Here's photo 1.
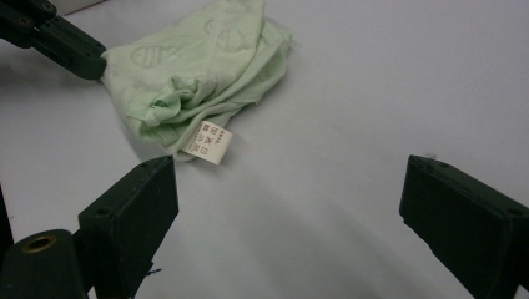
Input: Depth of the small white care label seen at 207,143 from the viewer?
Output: 16.3 cm
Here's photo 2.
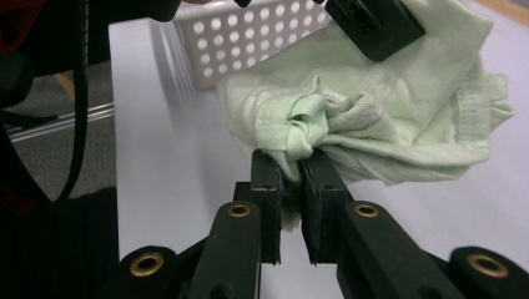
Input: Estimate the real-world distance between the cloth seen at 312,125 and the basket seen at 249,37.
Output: 18.9 cm
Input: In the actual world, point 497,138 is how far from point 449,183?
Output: 7.4 cm
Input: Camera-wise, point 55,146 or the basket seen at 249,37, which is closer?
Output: the basket seen at 249,37
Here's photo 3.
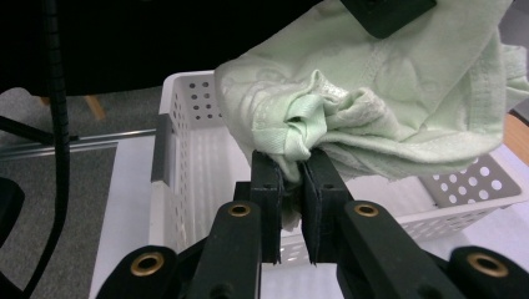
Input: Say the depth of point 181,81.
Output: 30.1 cm
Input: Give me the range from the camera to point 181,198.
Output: 25.1 cm
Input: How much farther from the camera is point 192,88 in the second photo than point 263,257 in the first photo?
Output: 16.3 cm
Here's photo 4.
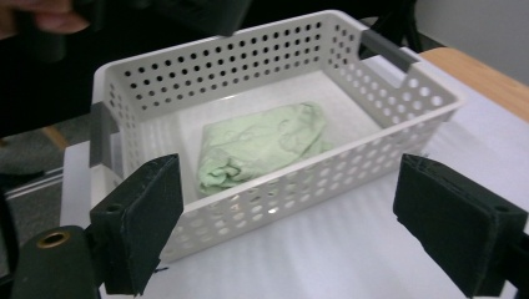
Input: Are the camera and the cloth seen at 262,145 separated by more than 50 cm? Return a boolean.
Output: false
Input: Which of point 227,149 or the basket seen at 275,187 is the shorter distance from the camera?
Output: the basket seen at 275,187
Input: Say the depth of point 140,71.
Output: 30.3 cm
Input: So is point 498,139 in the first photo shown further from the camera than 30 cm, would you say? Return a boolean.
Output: false
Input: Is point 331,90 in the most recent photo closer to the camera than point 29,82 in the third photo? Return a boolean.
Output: true
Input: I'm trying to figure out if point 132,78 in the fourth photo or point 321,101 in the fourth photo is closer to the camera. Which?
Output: point 132,78 in the fourth photo
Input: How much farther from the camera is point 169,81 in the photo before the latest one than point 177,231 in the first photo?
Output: 15.1 cm
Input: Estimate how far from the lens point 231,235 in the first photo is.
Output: 13.1 cm
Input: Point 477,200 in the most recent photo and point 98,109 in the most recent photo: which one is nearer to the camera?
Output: point 477,200 in the most recent photo
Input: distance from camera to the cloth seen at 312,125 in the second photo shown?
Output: 8.9 cm
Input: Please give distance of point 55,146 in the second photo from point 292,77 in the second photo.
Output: 133.3 cm
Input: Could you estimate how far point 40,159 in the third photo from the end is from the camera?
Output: 108.1 cm
